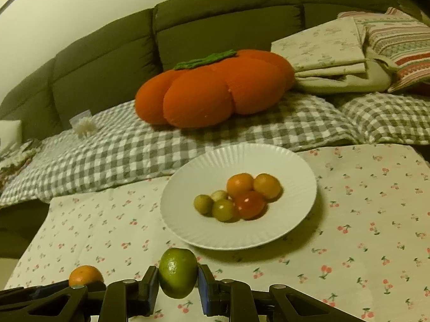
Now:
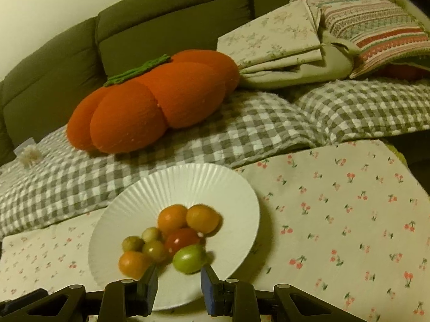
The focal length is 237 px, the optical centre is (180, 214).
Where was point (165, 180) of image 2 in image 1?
[232, 154]
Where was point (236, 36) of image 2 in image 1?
[289, 43]
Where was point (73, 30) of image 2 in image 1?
[131, 18]
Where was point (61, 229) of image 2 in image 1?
[119, 192]
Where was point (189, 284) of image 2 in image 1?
[258, 234]
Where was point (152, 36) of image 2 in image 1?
[209, 33]
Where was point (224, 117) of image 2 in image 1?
[281, 110]
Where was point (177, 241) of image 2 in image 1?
[246, 200]
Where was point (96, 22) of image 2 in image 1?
[153, 13]
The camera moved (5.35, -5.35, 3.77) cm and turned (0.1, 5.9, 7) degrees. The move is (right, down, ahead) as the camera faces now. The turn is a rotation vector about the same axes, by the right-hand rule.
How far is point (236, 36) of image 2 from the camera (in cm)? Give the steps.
In image 1: (289, 43)
Lens distortion: too large to triangulate
Depth by eye: about 49.6 cm
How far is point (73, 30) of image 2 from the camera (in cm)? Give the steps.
In image 1: (131, 18)
Lens distortion: too large to triangulate
Depth by eye: about 68.2 cm
